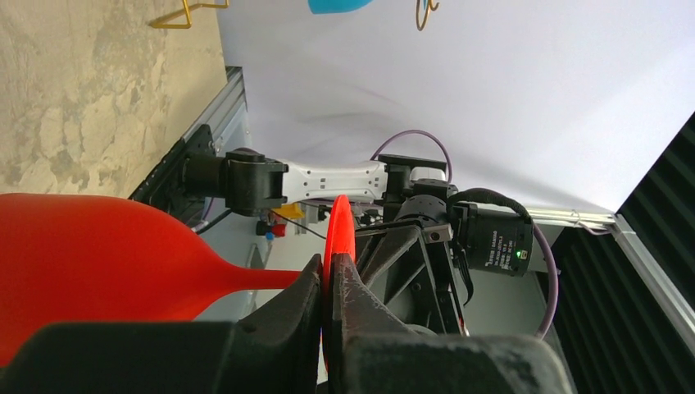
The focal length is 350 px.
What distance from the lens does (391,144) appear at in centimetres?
81.3

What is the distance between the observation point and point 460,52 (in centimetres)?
66.9

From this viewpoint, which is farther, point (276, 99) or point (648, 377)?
point (648, 377)

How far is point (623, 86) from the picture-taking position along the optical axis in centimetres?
69.0

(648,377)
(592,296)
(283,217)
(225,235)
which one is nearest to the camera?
(225,235)

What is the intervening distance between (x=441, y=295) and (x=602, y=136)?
2.422 feet

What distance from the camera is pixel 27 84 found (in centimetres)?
27.8

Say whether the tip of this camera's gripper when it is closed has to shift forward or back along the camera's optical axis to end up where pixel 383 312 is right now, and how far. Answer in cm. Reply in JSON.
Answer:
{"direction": "back", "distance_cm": 6.2}

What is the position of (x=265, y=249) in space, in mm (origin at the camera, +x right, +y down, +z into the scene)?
(-258, 143, 1037)

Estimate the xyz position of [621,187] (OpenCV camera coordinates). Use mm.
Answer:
(648, -31, 839)

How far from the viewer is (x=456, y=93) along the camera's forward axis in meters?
0.722

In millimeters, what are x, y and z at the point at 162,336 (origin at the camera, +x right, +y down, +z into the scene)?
(-19, 14, 36)

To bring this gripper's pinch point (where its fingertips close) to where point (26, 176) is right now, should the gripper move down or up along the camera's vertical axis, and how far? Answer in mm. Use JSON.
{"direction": "up", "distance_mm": 45}

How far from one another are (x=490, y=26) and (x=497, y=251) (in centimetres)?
51.4

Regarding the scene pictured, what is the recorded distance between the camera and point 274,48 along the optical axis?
69.0cm

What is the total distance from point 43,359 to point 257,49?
0.750 meters

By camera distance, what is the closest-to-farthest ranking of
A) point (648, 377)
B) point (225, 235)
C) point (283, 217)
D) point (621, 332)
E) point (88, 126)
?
point (88, 126) → point (225, 235) → point (283, 217) → point (648, 377) → point (621, 332)

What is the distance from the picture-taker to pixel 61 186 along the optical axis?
1.043ft

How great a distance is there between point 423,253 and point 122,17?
0.402 metres

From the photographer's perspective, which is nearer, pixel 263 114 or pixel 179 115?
pixel 179 115

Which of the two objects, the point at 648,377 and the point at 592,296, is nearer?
the point at 648,377

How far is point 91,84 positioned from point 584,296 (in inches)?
120.88

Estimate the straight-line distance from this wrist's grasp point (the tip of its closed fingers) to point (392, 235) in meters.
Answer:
0.085

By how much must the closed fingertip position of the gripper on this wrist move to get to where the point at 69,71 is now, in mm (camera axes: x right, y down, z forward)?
(-249, -142, 167)

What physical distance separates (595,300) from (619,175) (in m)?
2.098

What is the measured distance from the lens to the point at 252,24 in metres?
0.662

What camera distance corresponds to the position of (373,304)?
9.0cm
